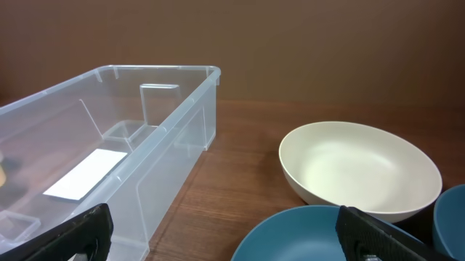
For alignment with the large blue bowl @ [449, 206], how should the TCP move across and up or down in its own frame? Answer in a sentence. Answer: Aligning the claw with the large blue bowl @ [449, 206] in the tool frame takes 246 millimeters to the right and 118 millimeters down.
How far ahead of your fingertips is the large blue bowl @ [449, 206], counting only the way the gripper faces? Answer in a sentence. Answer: In the pointing direction, the distance still to close between the jaws and the large blue bowl @ [449, 206] is 133 millimeters.
